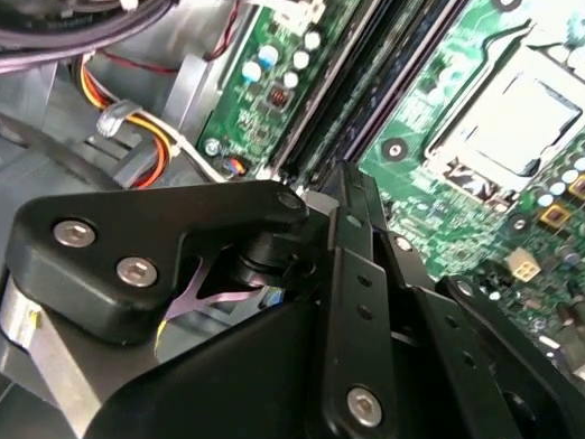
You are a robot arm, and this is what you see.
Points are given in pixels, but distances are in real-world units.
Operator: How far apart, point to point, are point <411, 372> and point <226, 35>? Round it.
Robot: roughly 6 in
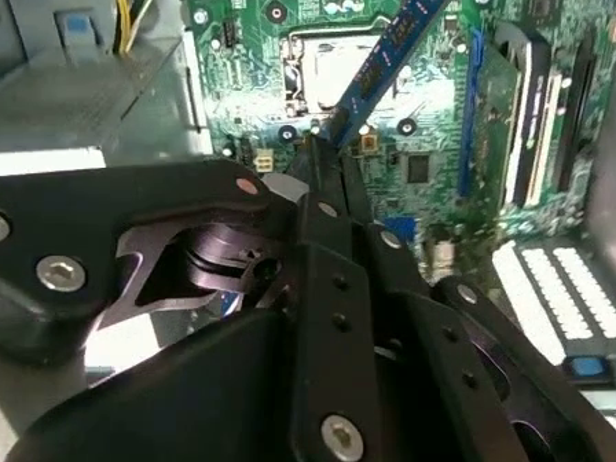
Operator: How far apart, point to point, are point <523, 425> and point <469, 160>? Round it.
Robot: roughly 10 in
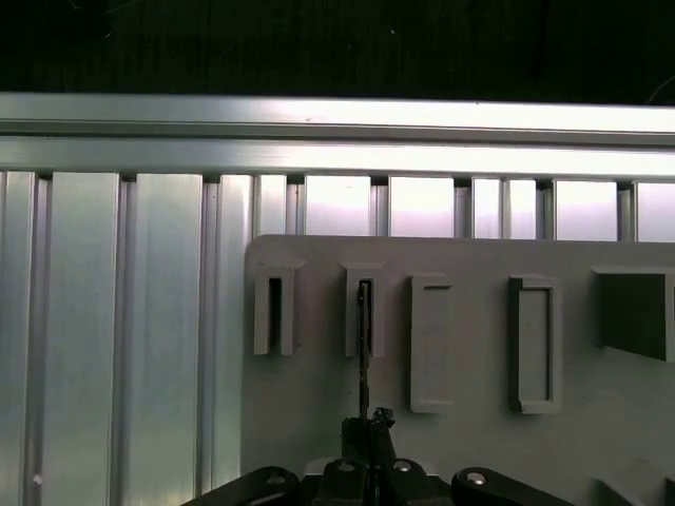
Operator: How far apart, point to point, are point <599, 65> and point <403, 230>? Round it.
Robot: roughly 45 in
